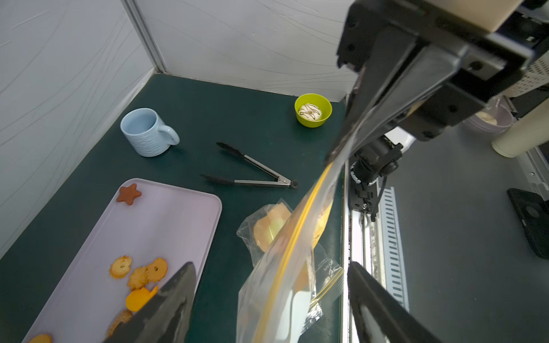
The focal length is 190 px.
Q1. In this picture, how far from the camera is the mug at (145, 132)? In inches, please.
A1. In this image, the depth of the mug at (145, 132) is roughly 18.8 inches.

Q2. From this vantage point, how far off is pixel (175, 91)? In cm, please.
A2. From the viewpoint of this photo, pixel (175, 91) is 67.3 centimetres away.

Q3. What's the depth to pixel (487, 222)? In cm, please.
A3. In this image, the depth of pixel (487, 222) is roughly 46.8 centimetres.

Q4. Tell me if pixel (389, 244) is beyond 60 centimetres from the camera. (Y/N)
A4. N

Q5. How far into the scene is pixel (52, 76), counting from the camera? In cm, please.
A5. The depth of pixel (52, 76) is 44.9 centimetres.

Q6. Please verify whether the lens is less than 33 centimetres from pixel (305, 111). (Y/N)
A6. N

